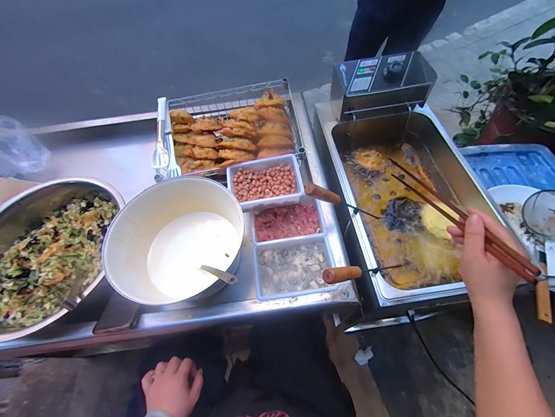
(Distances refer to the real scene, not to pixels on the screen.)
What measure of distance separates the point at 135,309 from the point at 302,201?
435 mm

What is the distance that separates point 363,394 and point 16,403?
5.191 ft

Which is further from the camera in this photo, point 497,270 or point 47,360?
point 47,360

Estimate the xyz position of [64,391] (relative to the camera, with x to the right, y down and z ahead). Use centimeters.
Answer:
(-96.1, 82.6, 112.2)

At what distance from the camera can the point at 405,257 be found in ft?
2.055

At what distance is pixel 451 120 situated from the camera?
1.849 metres

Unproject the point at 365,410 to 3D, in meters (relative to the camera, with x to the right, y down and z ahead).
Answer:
(0.361, 0.831, 1.022)

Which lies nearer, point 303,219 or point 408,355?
point 303,219

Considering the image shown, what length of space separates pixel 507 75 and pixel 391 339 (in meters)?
1.321

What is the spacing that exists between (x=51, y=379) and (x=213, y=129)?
143.7 cm

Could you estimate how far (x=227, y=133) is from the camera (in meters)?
0.691

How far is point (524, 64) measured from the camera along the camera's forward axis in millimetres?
1082

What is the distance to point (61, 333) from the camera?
51.3 centimetres

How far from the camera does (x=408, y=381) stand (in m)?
1.081

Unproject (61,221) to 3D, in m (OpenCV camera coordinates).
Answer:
(-0.557, 0.033, 0.640)

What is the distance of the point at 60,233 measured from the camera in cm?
62.5

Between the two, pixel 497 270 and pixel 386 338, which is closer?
pixel 497 270

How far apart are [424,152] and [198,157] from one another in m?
0.689

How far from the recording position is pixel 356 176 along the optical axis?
0.753 metres

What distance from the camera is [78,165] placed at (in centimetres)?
87.1

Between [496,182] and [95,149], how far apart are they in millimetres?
1424

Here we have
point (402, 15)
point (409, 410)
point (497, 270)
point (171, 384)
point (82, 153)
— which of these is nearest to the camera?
point (497, 270)

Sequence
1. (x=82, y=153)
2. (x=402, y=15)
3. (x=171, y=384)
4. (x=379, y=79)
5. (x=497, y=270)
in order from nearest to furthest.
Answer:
(x=497, y=270) < (x=171, y=384) < (x=379, y=79) < (x=82, y=153) < (x=402, y=15)
